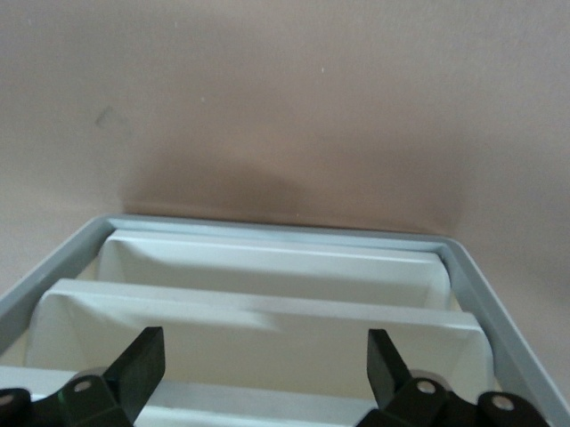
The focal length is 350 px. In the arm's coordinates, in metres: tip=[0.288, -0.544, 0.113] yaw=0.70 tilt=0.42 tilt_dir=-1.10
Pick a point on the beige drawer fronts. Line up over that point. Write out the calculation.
Beige drawer fronts: pixel (259, 311)
Spot straight below the gripper: (275, 296)
Gap right in the image ≈ -0.009 m
Gap up in the image ≈ -0.006 m
Image right, in the arm's axes = (cos(yaw), sin(yaw)) = (cos(0.70), sin(0.70)) = (0.765, 0.644)
Image up, in the arm's axes = (-sin(yaw), cos(yaw)) = (-0.644, 0.765)
Move = gap right × image right + gap up × image up = -0.009 × (0.765, 0.644) + (-0.006) × (-0.644, 0.765) = (-0.003, -0.010) m
Goal = tip + move = (0.288, -0.544) + (-0.003, -0.010) = (0.285, -0.554) m
Length of the move = √((-0.003)² + (-0.010)²) = 0.010 m
Lined up already (within 0.02 m)? 0.010 < 0.02, so yes
